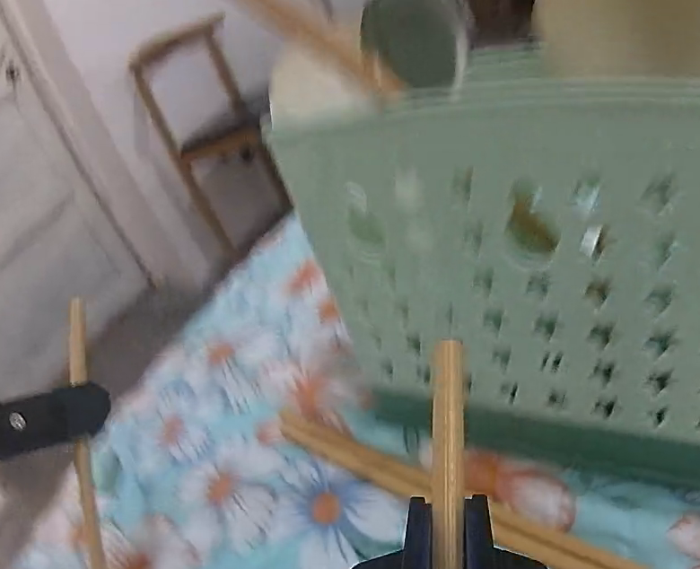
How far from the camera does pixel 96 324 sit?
5.568 feet

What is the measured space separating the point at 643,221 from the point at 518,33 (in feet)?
4.17

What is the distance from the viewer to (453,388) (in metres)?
0.13

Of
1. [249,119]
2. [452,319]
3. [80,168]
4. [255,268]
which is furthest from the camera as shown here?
[80,168]

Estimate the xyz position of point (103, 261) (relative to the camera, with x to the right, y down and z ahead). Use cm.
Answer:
(-81.1, -10.2, 169.0)

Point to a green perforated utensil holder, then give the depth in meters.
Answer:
(584, 293), 0.155 meters

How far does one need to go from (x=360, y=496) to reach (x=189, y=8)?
165.7 centimetres

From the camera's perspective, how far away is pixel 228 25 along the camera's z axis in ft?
5.24

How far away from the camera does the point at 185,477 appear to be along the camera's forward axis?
295mm

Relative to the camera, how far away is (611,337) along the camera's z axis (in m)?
0.16

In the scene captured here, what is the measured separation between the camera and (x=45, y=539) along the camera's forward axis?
316mm

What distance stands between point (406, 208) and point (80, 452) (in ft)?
0.53

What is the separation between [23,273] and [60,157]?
0.36 meters

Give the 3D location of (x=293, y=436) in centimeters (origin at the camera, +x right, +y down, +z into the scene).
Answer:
(-3.1, 7.9, 28.3)

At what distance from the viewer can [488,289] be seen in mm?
176

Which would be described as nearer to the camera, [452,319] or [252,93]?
[452,319]

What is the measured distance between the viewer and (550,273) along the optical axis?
158 millimetres

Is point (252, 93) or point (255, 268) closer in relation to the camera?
point (255, 268)
